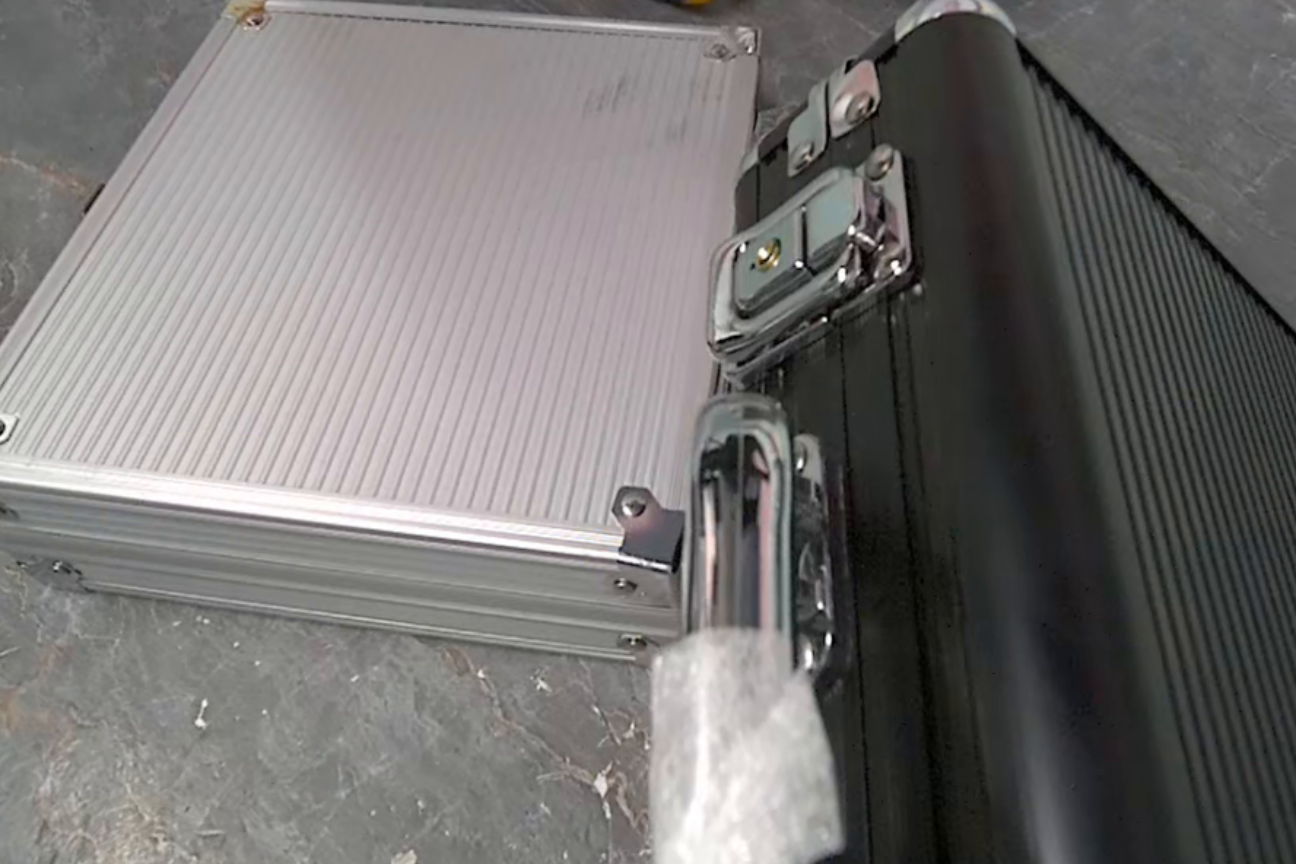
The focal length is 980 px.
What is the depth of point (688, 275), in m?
0.29
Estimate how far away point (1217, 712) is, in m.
0.12
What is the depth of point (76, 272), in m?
0.30
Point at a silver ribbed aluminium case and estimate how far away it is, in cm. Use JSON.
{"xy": [336, 383], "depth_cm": 27.4}
